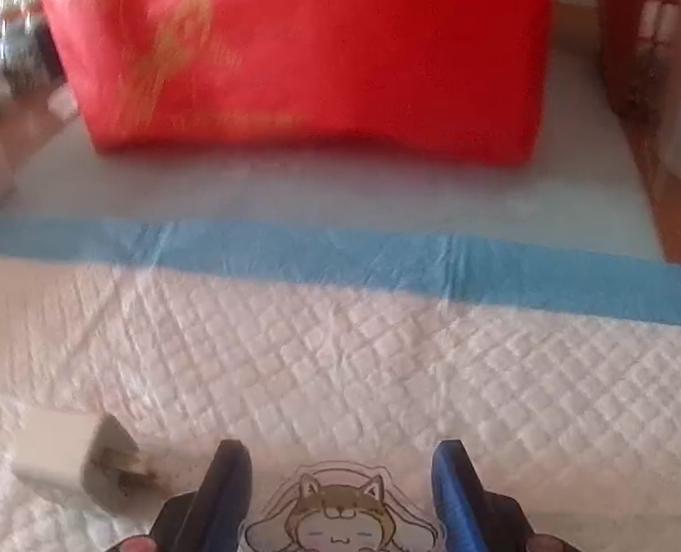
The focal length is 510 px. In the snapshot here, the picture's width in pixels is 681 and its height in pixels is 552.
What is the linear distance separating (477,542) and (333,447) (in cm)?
7.1

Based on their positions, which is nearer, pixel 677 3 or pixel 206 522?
pixel 206 522

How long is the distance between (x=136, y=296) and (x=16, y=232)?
120 millimetres

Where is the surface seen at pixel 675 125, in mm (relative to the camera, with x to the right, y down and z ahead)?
(169, -80, 208)

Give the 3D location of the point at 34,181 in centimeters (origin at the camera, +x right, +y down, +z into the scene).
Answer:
(-20.3, -6.6, 29.0)

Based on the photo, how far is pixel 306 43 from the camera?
19.7cm

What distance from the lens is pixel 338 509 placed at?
3.99 inches

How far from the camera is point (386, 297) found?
18.3 cm

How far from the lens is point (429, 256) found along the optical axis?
0.195m

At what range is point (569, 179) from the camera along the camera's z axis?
0.232 m

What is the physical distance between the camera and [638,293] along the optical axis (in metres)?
0.170

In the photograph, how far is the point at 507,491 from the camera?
4.91 inches

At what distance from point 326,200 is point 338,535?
160mm

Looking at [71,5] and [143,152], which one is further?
[143,152]

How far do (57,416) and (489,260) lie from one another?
0.524ft

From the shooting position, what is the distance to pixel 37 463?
115 mm

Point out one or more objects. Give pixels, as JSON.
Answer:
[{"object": "clear cartoon charm", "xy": [342, 532]}]

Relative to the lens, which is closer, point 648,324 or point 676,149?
point 648,324
